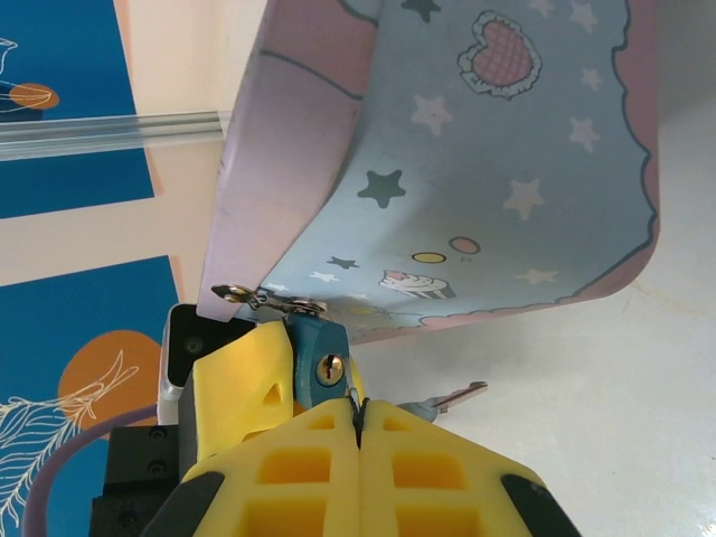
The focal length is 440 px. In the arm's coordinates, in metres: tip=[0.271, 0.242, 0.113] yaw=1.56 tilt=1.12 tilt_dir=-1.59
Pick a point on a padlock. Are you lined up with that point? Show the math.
Padlock: at (322, 367)
Going straight down, the gripper lands at: (667, 314)
Error right in the image ~ -0.025 m
Error up in the image ~ -0.003 m
Image right, in the arm's axes = (cos(yaw), sin(yaw)) = (cos(1.56), sin(1.56)) = (0.011, 1.000)
Image up, in the arm's axes = (-sin(yaw), cos(yaw)) = (-1.000, 0.011)
Move = error right * image right + error up * image up = -0.025 * (0.011, 1.000) + (-0.003) * (-1.000, 0.011) = (0.003, -0.025) m
Goal = tip + move = (0.271, 0.242) + (0.003, -0.025) = (0.274, 0.217) m
Distance to move = sqrt(0.003**2 + (-0.025)**2) = 0.025 m
Lined up (within 0.02 m)? 0.025 >= 0.02, so no
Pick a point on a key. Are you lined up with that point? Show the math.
Key: at (453, 397)
Going straight down, the gripper lands at: (667, 314)
Error right in the image ~ -0.086 m
Error up in the image ~ -0.105 m
Image right, in the arm's axes = (cos(yaw), sin(yaw)) = (cos(1.56), sin(1.56)) = (0.011, 1.000)
Image up, in the arm's axes = (-sin(yaw), cos(yaw)) = (-1.000, 0.011)
Move = error right * image right + error up * image up = -0.086 * (0.011, 1.000) + (-0.105) * (-1.000, 0.011) = (0.104, -0.087) m
Goal = tip + move = (0.271, 0.242) + (0.104, -0.087) = (0.375, 0.155) m
Distance to move = sqrt(0.104**2 + (-0.087)**2) = 0.136 m
Lined up (within 0.02 m)? 0.136 >= 0.02, so no
